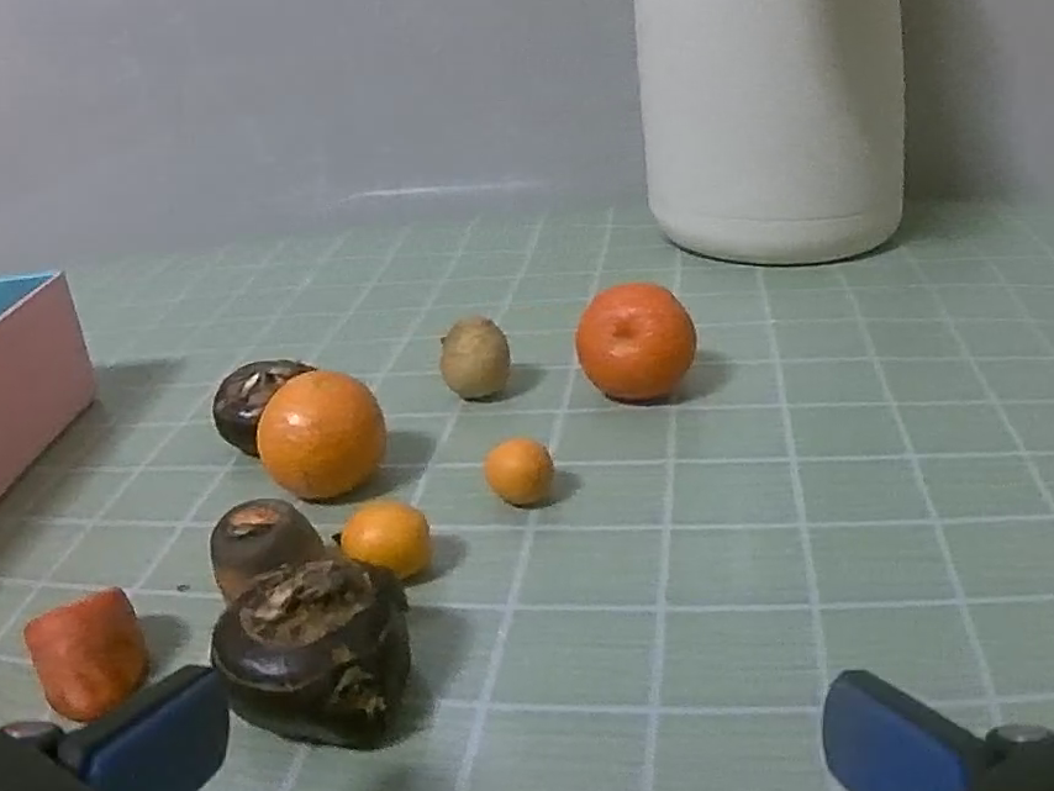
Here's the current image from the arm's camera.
1. check: width of the dark wrinkled fruit @ (307, 654) < 7 centimeters? (yes/no)
yes
2. Where along the depth axis is the dark wrinkled fruit @ (307, 654), counting from the camera (centimeters)?
It's about 17.5 centimeters away.
